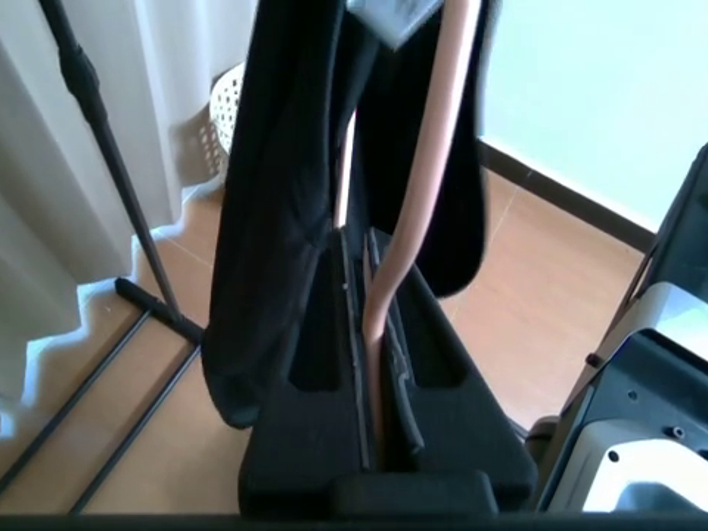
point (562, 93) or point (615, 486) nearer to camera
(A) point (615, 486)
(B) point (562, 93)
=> (A)
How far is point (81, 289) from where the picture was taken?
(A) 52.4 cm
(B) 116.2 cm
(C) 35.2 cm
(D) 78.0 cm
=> (B)
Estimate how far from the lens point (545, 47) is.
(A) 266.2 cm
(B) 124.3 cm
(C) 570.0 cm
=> (B)
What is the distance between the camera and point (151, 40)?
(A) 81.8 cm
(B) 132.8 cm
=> (A)
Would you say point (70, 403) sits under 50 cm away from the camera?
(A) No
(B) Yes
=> (A)
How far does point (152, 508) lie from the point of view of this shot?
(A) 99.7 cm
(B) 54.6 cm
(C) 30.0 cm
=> (A)
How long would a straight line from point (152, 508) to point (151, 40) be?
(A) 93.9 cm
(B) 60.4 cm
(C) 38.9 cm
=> (A)
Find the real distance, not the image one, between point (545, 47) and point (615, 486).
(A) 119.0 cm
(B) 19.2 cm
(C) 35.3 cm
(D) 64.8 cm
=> (A)
